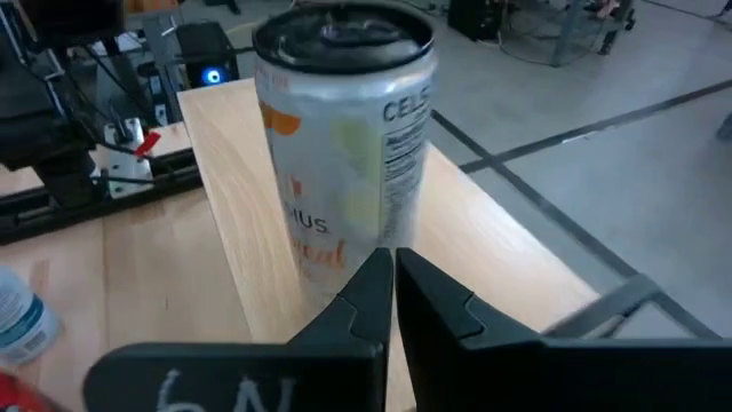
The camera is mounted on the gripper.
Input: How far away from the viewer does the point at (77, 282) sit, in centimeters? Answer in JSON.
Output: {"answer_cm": 39.7}
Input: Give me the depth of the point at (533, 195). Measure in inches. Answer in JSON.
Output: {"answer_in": 70.0}
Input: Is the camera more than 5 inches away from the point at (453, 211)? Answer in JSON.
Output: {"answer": true}
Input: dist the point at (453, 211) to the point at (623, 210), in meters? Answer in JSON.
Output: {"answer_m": 1.837}
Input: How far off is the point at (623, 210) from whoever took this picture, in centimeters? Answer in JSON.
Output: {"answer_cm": 171.4}
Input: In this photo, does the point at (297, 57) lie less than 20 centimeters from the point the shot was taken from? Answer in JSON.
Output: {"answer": true}
